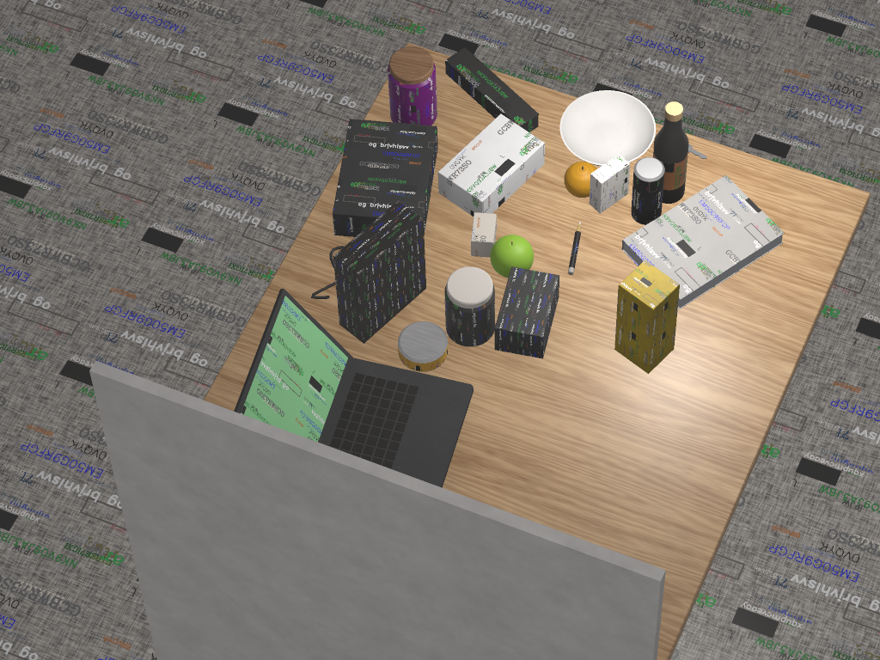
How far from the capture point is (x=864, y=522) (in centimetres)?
532.7

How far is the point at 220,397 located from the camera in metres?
4.597

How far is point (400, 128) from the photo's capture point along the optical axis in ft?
15.836

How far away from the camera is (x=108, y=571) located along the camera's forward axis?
5302 millimetres

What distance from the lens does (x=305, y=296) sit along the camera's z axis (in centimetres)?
471.0

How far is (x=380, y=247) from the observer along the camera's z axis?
14.805 ft

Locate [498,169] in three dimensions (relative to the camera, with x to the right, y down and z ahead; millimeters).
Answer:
(102, -281, 4775)

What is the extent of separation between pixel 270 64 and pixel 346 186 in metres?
1.305

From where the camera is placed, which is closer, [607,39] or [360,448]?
[360,448]

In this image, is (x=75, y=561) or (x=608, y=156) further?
(x=75, y=561)

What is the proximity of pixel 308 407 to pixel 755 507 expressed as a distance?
1.204m

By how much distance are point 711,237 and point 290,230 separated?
4.239ft

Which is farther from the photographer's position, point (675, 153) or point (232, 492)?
point (675, 153)

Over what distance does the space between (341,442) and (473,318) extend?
0.996ft

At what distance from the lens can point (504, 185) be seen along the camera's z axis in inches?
187.79

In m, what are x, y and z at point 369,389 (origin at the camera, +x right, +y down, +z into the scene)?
(-0.118, 0.100, 4.584)

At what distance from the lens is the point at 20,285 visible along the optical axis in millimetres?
5684

